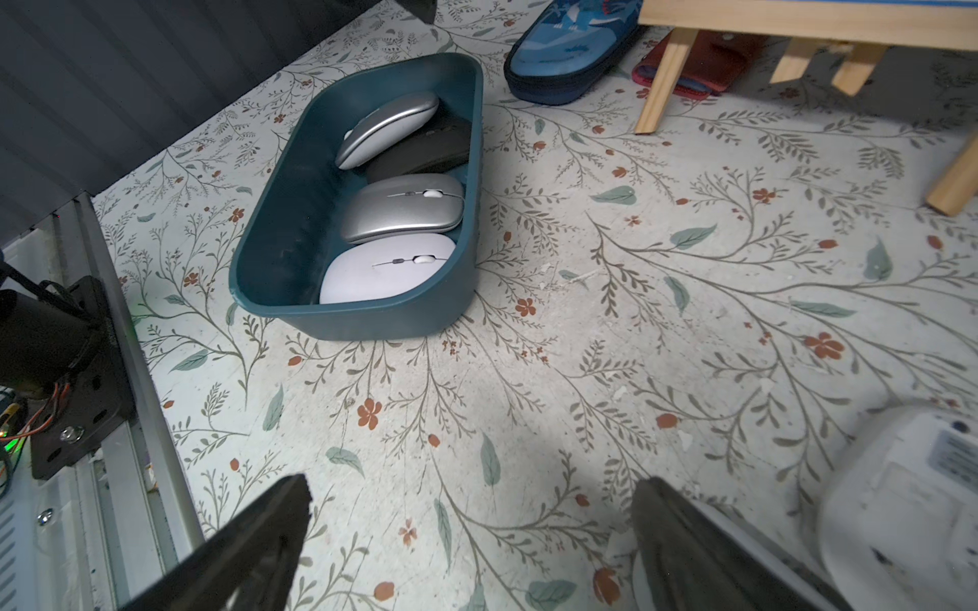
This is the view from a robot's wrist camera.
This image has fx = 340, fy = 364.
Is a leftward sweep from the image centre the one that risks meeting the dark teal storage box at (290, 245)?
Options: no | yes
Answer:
yes
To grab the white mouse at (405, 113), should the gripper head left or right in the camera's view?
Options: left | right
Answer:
left
